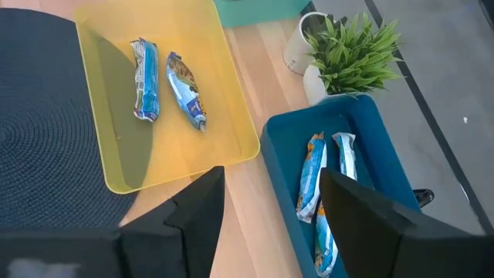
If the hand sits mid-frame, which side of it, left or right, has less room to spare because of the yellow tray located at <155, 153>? left
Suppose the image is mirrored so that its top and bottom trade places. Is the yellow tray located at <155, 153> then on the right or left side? left
